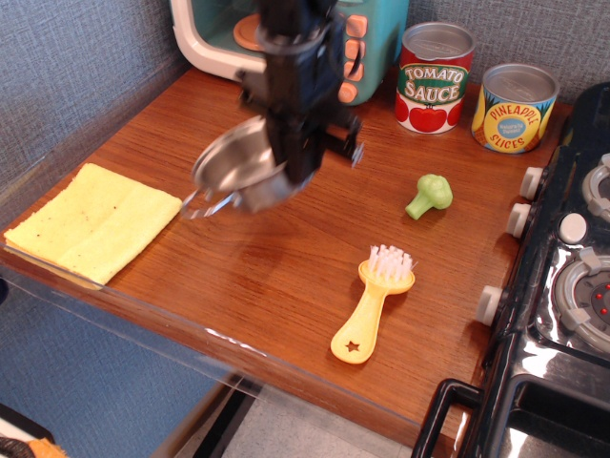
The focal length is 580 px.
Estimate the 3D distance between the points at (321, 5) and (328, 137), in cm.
8.3
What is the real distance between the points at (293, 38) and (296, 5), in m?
0.021
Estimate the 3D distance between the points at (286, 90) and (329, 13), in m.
0.052
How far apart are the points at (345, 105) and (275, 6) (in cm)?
7.4
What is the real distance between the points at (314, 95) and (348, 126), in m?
0.033
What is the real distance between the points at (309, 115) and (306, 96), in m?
0.012
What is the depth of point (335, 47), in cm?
35.3
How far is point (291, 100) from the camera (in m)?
0.356
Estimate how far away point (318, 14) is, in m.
0.319
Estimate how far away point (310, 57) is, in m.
0.339
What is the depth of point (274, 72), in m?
0.350
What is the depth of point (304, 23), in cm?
31.8
